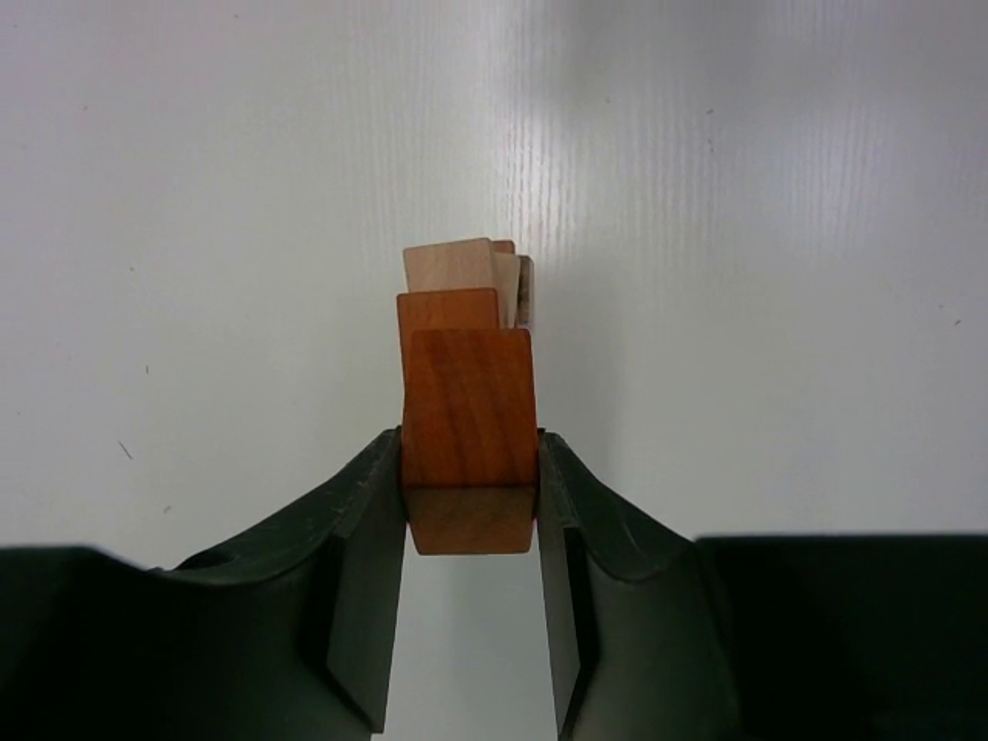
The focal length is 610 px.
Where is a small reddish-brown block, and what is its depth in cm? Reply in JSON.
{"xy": [468, 431], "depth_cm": 13.3}
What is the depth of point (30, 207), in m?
0.329
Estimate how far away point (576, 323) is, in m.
0.318
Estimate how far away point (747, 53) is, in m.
0.291
